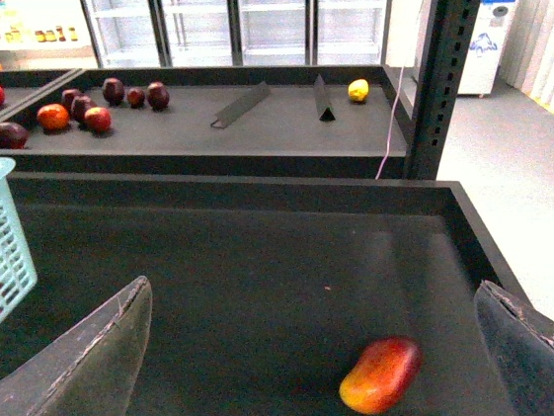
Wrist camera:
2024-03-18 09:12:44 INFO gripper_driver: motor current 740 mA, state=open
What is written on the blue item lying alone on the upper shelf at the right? The item lying alone at the right of the upper shelf is yellow, not blue, and no writing can be seen on it.
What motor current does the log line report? 740 mA
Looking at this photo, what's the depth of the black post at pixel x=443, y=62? roughly 0.661 metres
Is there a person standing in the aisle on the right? No, nobody is standing in the aisle.
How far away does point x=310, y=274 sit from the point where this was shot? roughly 0.673 metres
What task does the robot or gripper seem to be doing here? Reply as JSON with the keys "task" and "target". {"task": "picking up or sorting produce from a store display", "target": "red and yellow fruit"}
